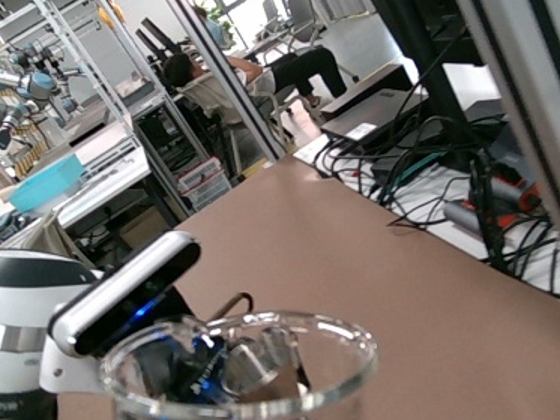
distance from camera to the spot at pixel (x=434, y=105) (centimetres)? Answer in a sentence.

The estimated depth of the spot at pixel (x=434, y=105) from the camera is 89.8 centimetres.

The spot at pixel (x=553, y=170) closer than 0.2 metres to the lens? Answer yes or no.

no

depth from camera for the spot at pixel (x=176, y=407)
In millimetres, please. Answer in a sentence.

In this image, the depth of the spot at pixel (x=176, y=407) is roughly 101 millimetres.

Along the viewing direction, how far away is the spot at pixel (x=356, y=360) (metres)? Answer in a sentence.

The range from the camera to the spot at pixel (x=356, y=360) is 0.123 metres.

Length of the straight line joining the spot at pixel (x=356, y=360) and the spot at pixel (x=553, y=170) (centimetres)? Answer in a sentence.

The actual distance between the spot at pixel (x=356, y=360) and the spot at pixel (x=553, y=170) is close to 26.1 centimetres.

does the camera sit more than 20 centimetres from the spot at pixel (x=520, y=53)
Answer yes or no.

yes

